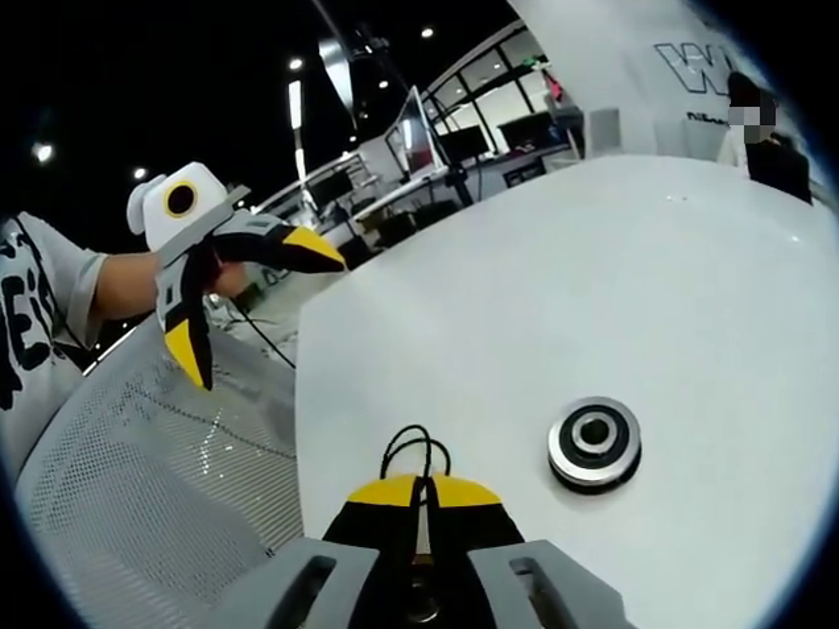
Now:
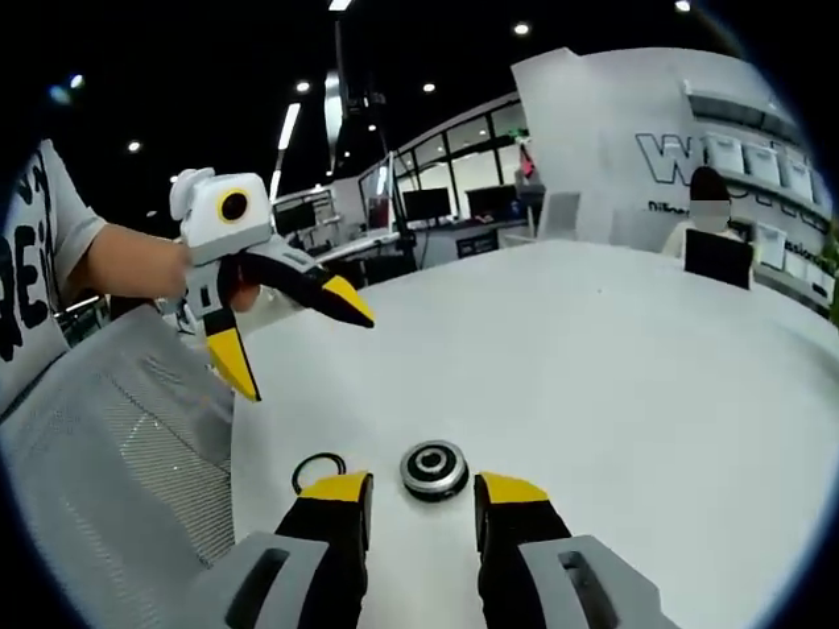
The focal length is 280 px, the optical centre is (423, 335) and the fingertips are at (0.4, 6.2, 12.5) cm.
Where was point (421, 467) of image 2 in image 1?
[579, 442]
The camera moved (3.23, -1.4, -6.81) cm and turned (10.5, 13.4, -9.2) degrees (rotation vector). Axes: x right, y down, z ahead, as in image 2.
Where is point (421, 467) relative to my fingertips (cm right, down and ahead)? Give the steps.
Match in image 1: (579, 442)
Lens distortion: too large to triangulate
Depth by eye ≈ 15.9 cm
Right of the camera ≈ -0.1 cm
Down from the camera ≈ 8.1 cm
Offset = (right, down, depth) - fingertips = (-0.1, 8.1, 15.9) - (0.4, 6.2, 12.5) = (-0.5, 1.9, 3.4) cm
Would closing now pinch that exact spot? no
